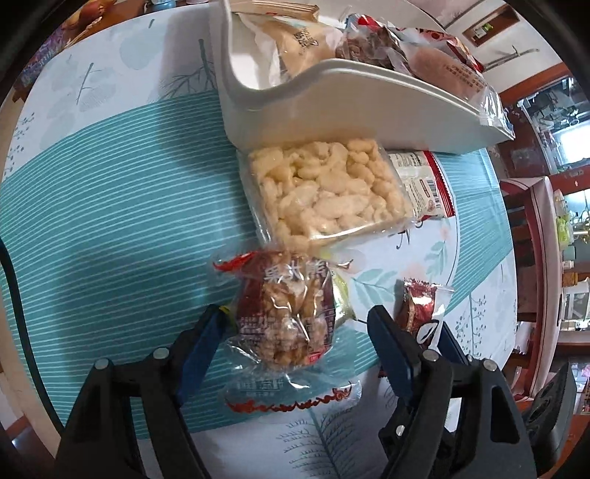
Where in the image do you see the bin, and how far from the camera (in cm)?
[369,70], 6.1 cm

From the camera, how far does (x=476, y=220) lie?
213 mm

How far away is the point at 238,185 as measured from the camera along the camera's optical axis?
0.129 metres

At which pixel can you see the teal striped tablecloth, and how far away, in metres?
(111, 221), 0.102 metres

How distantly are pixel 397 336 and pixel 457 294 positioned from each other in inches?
6.35

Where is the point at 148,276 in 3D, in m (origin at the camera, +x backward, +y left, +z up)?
(-0.108, 0.081, -0.015)

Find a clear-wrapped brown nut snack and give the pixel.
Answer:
(284,321)

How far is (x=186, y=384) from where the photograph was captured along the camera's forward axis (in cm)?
6.5

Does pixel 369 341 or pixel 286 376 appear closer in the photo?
pixel 286 376

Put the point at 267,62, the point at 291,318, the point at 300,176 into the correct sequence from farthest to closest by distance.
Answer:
the point at 267,62
the point at 300,176
the point at 291,318

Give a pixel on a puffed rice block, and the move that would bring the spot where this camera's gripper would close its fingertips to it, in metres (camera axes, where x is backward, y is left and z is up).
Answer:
(325, 192), offset (0.020, -0.016, 0.064)

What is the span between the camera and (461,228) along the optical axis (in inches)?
7.78

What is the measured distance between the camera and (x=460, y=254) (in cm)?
19.2

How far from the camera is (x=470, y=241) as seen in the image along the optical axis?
20.3 cm

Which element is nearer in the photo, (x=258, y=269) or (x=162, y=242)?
(x=258, y=269)

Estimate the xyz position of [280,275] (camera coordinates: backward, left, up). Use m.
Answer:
(-0.086, 0.005, -0.010)

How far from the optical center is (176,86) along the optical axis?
0.393ft

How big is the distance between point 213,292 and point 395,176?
127mm

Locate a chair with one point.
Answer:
[542, 258]

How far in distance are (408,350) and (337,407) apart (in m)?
0.098

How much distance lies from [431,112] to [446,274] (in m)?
0.150

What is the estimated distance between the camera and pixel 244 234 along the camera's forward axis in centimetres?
12.8
